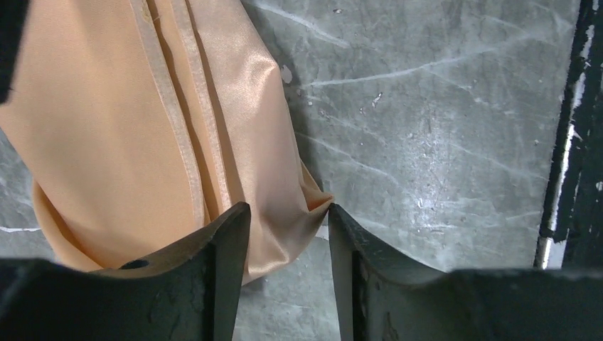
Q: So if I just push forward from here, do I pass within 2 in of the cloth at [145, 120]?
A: No.
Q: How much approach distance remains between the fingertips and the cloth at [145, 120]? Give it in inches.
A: 1.5
